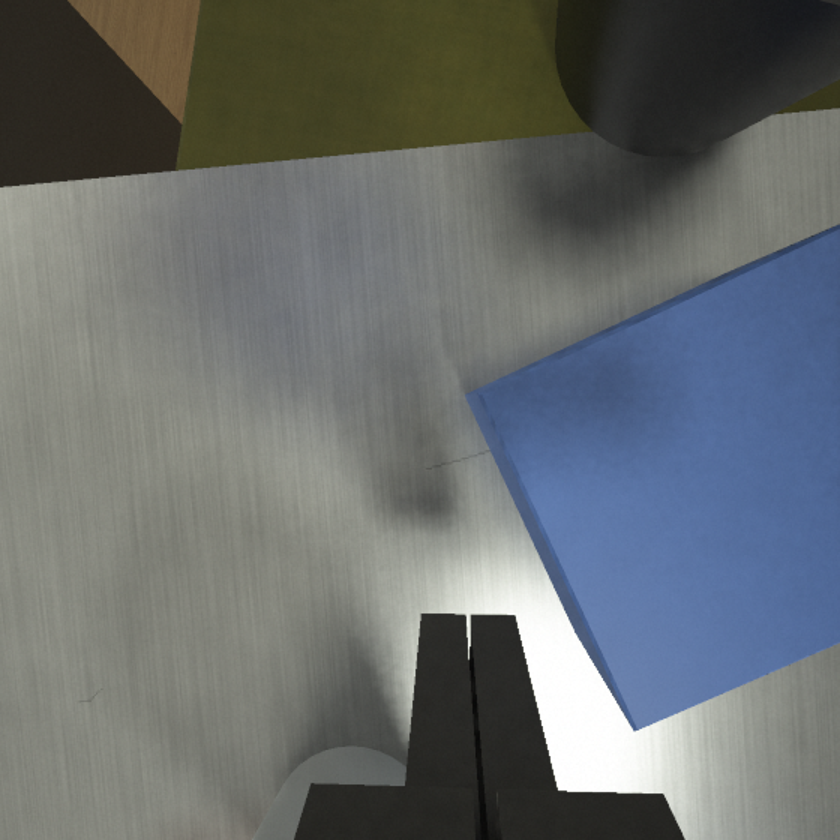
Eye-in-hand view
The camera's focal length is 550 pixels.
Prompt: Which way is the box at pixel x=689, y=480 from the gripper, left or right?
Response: Right, as far as I can tell.

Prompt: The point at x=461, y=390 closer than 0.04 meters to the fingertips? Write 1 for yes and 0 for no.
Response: 0

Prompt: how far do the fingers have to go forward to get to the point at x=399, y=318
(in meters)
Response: 0.050 meters.

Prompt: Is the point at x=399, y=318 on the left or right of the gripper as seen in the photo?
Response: Left, that's it.

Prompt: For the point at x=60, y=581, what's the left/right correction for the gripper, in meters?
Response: That's 0.120 meters left.

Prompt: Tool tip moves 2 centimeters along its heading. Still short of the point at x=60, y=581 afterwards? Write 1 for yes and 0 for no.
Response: 1

